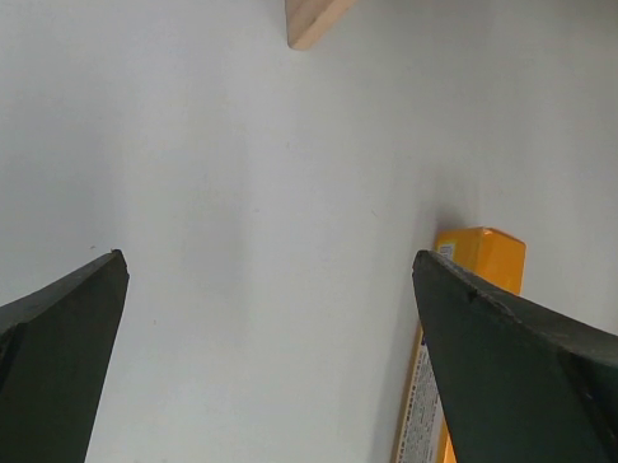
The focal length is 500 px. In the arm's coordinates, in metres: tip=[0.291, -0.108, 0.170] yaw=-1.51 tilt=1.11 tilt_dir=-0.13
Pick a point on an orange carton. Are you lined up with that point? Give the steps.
Orange carton: pixel (480, 258)
Spot straight below the gripper: (176, 283)
Offset right in the picture ≈ 0.191 m
Offset up in the picture ≈ 0.015 m
Picture right, in the arm's axes = (cos(yaw), sin(yaw)) = (cos(-1.51), sin(-1.51)) = (0.061, -0.998)
Picture up, in the arm's axes = (-sin(yaw), cos(yaw)) = (0.998, 0.061)
Move = offset right × picture right + offset up × picture up = 0.191 × (0.061, -0.998) + 0.015 × (0.998, 0.061) = (0.027, -0.190) m
Target = tip + move = (0.291, -0.108) + (0.027, -0.190) = (0.318, -0.298) m
Distance to move = √(0.027² + (-0.190)²) = 0.192 m
Lined up (within 0.02 m)? 0.192 ≥ 0.02, so no
